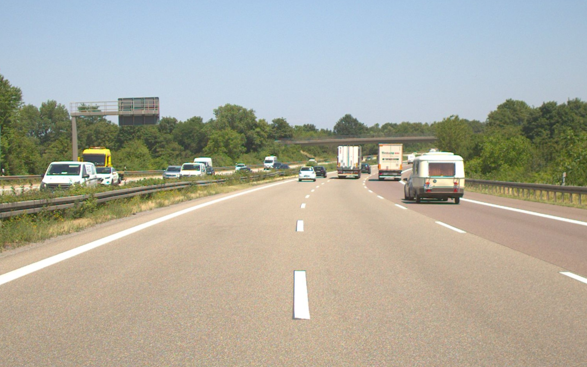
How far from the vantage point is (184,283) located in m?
17.1

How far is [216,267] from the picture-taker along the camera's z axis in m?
19.9

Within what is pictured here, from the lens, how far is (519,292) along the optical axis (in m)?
16.3

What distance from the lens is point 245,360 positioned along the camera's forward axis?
10.5 metres

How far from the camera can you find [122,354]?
10835mm

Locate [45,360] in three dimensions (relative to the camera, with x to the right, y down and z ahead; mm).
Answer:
(-1939, 1378, 10473)

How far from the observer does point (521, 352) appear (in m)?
11.1

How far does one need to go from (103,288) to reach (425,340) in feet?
19.3

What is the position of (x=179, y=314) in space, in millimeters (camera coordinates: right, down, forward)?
(-1159, 1324, 13658)

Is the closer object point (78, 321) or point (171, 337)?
point (171, 337)

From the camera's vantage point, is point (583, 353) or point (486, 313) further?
point (486, 313)

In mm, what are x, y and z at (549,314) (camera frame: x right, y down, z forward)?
(2671, 1362, 14030)

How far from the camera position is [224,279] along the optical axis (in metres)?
17.8

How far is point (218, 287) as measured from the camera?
655 inches

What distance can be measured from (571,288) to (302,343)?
6.42 meters

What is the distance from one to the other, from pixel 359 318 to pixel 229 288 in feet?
11.2

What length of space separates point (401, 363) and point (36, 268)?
10211mm

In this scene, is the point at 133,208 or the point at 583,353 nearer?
the point at 583,353

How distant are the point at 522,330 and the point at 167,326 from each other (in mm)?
3357

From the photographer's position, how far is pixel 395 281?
58.3 ft

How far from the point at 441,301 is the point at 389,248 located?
958cm

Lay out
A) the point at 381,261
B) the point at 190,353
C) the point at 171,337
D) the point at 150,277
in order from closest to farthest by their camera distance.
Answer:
1. the point at 190,353
2. the point at 171,337
3. the point at 150,277
4. the point at 381,261

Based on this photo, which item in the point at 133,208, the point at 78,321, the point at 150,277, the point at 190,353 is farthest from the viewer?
the point at 133,208
